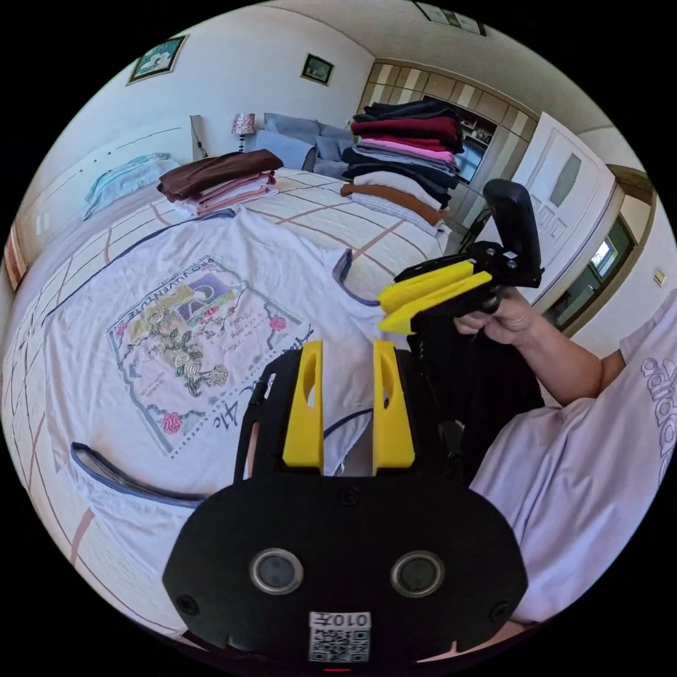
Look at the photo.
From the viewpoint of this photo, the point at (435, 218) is 494 mm away.
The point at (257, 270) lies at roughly 260 mm from the camera.
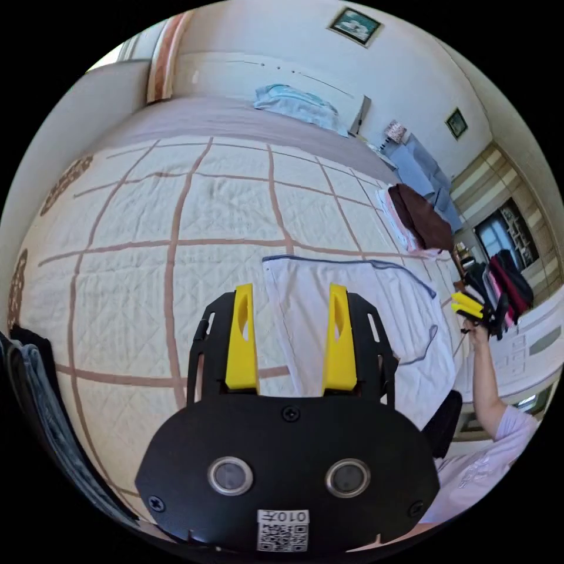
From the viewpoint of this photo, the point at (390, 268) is 358 mm away.
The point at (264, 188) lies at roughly 316 mm from the camera.
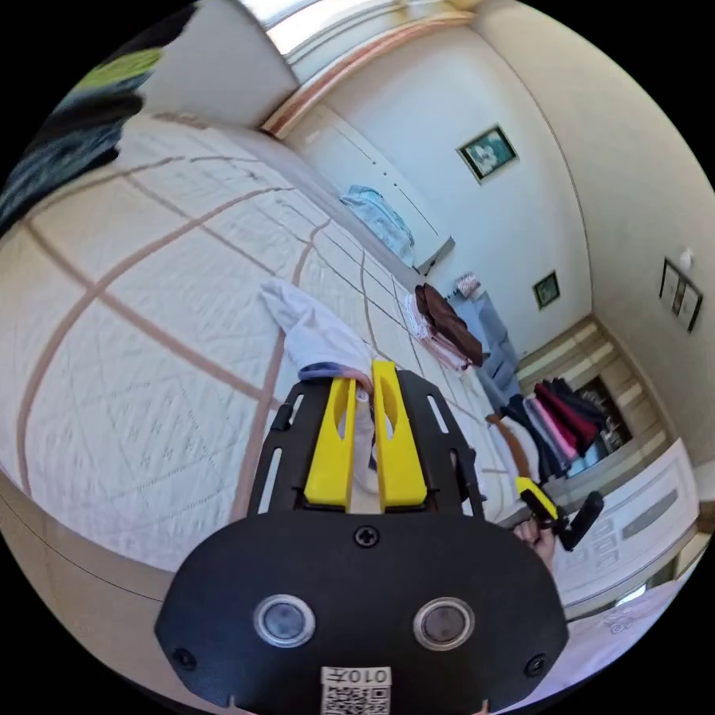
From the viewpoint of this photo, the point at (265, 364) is 205 mm away.
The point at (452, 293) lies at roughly 2424 mm from the camera.
